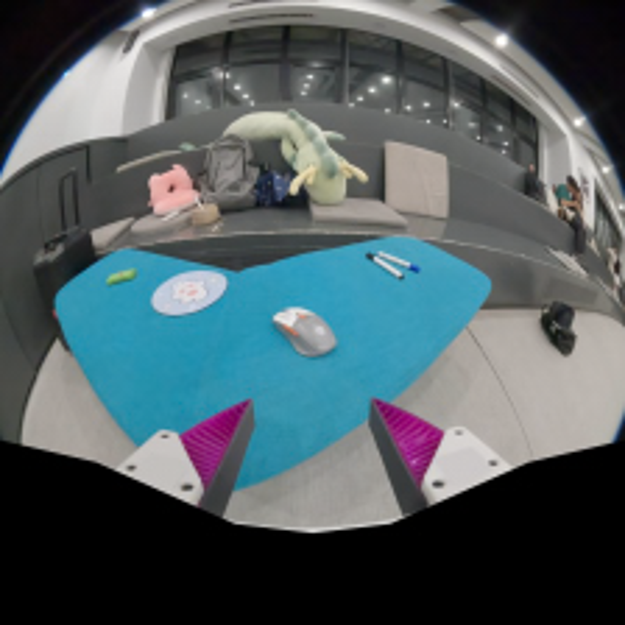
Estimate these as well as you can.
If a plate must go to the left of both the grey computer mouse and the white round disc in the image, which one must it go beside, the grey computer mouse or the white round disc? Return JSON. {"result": "the white round disc"}
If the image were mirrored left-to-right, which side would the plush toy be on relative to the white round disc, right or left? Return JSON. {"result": "left"}
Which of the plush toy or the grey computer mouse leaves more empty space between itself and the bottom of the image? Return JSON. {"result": "the plush toy"}
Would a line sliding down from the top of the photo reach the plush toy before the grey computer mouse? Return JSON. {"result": "yes"}
